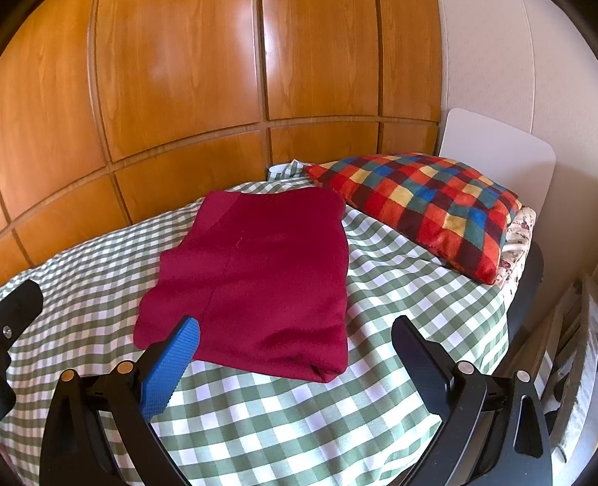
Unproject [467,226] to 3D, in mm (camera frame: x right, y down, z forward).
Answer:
(253, -27, 291)

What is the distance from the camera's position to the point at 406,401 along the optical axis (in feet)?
0.52

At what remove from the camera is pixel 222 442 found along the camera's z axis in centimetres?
13.2

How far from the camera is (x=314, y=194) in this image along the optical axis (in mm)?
348

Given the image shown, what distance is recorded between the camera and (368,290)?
26.2 centimetres

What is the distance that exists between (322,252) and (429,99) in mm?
919

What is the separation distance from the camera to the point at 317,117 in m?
0.59

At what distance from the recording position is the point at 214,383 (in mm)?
177

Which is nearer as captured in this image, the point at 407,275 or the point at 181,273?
the point at 181,273

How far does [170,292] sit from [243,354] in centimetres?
9.0

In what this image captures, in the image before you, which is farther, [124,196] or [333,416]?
[124,196]

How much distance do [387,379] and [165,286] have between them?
0.23 m

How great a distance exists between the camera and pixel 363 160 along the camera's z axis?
1.680ft

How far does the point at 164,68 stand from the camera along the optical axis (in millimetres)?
350

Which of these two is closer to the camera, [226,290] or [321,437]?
[321,437]

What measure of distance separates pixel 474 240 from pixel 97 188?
755 mm

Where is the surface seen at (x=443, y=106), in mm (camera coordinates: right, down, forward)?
(632, -602, 772)

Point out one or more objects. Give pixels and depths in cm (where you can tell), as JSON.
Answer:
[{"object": "multicoloured checked pillow", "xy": [431, 203], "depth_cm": 35.1}, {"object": "dark red garment", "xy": [258, 276], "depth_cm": 21.2}, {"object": "white headboard", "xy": [501, 149]}]
